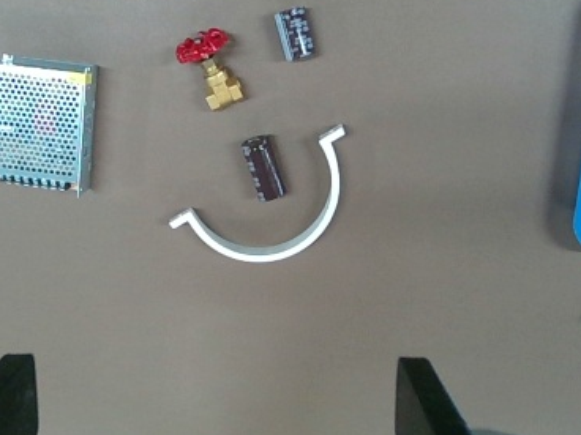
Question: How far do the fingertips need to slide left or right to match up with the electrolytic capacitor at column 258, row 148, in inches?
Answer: 0.5 inches right

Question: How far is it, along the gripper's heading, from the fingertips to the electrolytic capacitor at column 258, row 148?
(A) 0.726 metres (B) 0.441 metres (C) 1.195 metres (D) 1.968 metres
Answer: (B) 0.441 metres

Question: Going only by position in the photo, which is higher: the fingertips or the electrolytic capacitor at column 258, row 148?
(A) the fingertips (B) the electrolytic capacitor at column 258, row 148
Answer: (B) the electrolytic capacitor at column 258, row 148

